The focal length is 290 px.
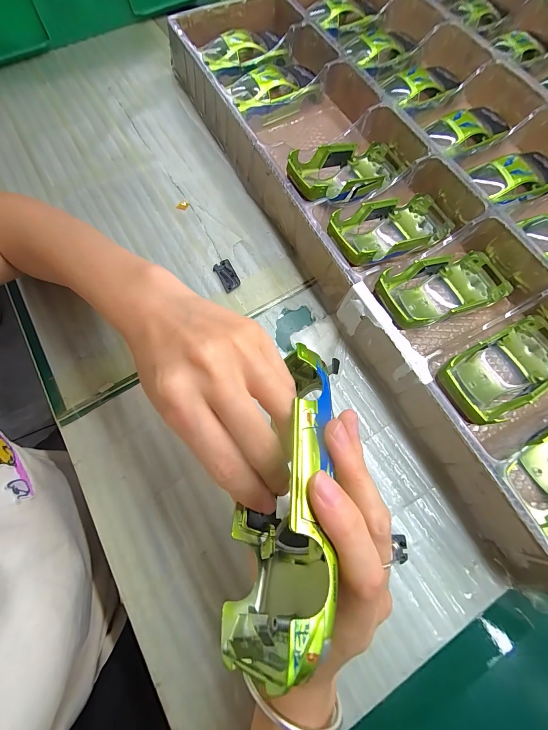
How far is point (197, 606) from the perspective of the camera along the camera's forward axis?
211 mm

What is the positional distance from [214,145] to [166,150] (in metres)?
0.06

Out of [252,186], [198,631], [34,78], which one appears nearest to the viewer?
[198,631]

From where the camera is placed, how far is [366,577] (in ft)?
0.35

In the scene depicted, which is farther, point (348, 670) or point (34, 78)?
point (34, 78)

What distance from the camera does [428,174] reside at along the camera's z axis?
0.952 feet

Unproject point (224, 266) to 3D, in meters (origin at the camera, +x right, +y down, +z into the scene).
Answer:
(-0.052, -0.101, 0.289)

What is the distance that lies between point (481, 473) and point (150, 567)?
24.0 centimetres

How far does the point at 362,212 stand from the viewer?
0.882 ft

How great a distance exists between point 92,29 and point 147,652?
733 mm

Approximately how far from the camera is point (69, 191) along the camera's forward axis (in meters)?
0.30

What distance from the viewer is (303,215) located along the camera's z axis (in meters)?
0.25

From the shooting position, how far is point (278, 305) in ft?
0.93

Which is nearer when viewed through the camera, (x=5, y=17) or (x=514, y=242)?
(x=514, y=242)

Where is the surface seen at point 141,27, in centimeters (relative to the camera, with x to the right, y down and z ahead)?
(-19.1, -48.7, 38.7)

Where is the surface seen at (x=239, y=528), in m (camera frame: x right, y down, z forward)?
(-0.018, 0.077, 0.144)

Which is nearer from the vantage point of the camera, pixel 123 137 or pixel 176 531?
pixel 176 531

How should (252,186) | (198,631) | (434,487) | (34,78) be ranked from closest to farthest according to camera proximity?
(198,631)
(434,487)
(252,186)
(34,78)

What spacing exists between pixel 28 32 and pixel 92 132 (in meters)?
0.18

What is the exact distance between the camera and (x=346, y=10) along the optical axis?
1.190 feet

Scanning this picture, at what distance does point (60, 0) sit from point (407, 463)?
0.68 meters

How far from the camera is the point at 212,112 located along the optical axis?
12.17 inches

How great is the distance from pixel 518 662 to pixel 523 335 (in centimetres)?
26.2
